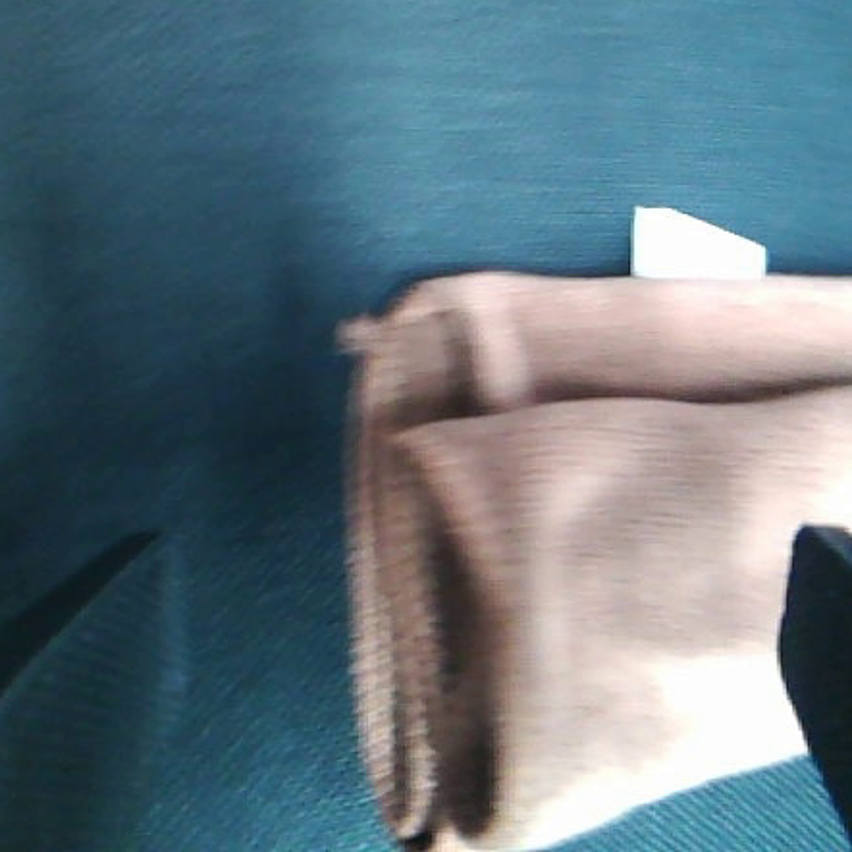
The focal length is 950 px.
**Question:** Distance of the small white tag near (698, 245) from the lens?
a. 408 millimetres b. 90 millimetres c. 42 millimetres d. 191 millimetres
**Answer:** d.

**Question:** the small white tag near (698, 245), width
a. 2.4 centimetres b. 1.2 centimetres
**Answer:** b.

